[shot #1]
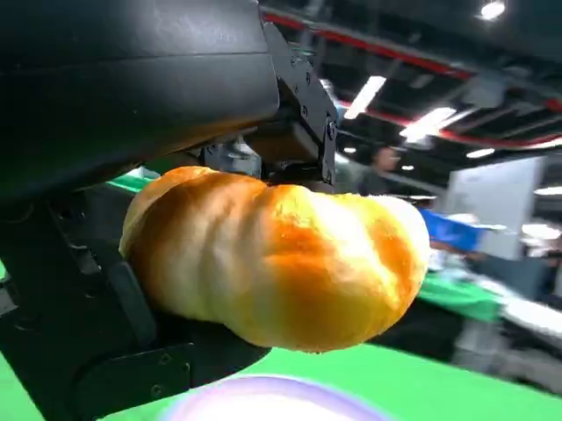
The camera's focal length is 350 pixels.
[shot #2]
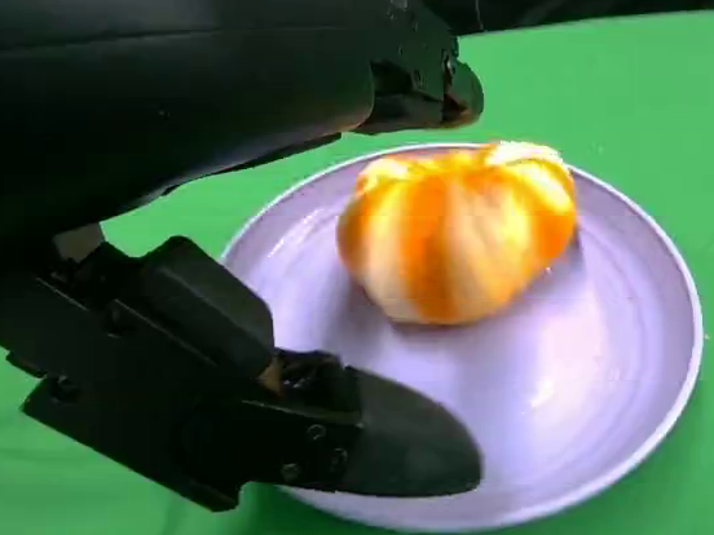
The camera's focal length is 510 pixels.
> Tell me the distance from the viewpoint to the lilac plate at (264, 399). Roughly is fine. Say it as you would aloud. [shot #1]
Twenty-nine centimetres.
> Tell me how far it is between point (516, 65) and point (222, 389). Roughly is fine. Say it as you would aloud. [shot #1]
Four hundred twenty-eight centimetres.
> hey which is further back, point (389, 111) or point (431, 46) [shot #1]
Point (389, 111).
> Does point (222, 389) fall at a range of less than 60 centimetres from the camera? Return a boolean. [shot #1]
True
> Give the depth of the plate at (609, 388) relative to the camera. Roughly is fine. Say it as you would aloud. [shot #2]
Eighteen centimetres.
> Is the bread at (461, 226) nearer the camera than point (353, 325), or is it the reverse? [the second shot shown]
The bread at (461, 226).
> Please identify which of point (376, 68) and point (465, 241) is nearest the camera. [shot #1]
Point (465, 241).
